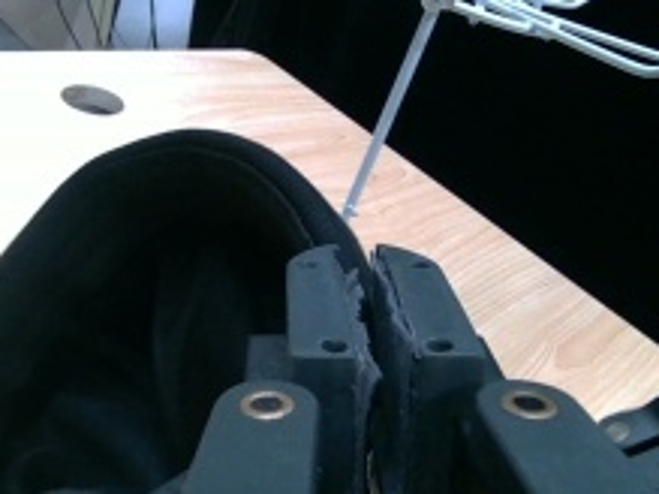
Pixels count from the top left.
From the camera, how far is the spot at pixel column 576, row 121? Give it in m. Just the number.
1.167
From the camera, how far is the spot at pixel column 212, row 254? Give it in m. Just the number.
0.198
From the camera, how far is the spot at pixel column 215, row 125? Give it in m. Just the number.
0.547
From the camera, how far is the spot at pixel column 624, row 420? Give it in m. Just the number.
0.176
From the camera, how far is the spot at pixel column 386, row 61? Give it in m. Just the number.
1.366
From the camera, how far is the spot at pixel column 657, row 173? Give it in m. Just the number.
1.114
